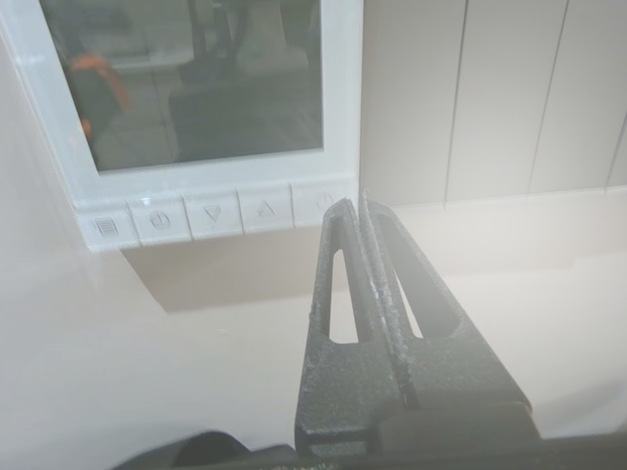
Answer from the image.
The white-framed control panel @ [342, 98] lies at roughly 11.2 centimetres from the camera.
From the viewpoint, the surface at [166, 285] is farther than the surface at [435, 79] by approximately 4.0 centimetres.
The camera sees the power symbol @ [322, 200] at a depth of 12.7 centimetres.
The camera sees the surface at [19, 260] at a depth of 14.1 centimetres.
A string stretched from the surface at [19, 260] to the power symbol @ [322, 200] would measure 10.7 centimetres.
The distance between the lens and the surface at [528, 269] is 18.1 centimetres.
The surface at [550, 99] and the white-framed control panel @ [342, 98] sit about 6.2 centimetres from each other.
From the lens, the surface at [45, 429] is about 18.8 centimetres away.
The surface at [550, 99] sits 12.4 centimetres from the camera.
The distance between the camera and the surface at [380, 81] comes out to 11.4 centimetres.
